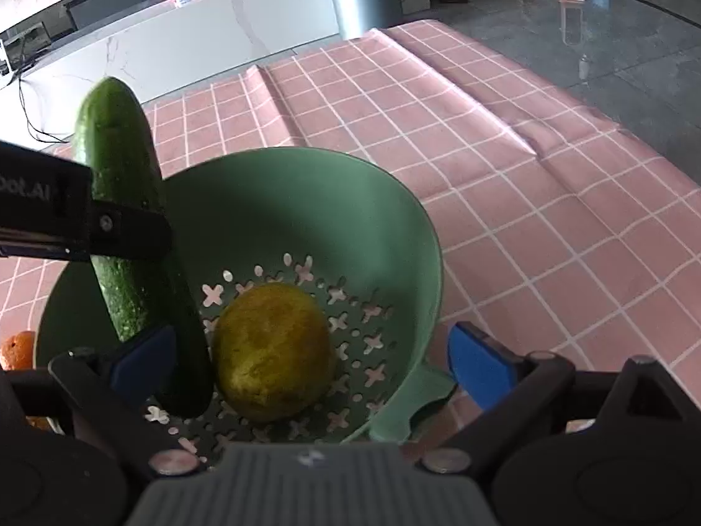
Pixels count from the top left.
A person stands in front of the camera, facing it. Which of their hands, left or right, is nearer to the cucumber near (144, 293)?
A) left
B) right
B
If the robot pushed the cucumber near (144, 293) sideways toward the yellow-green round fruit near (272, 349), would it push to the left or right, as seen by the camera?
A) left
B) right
B
